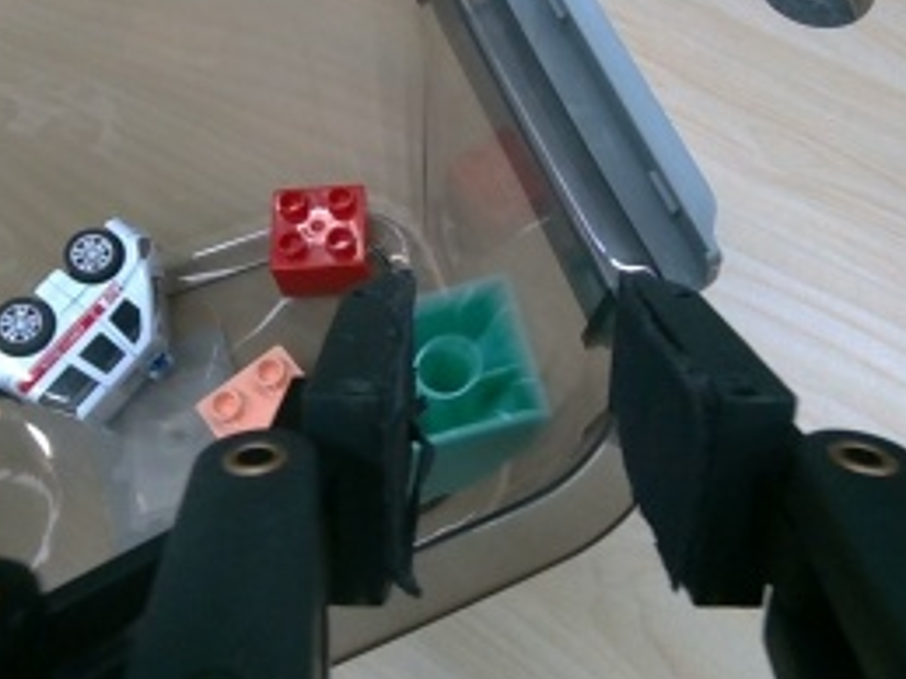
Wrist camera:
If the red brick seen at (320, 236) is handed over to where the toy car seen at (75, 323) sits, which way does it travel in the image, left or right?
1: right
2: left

2

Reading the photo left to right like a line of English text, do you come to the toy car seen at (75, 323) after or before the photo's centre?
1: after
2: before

2

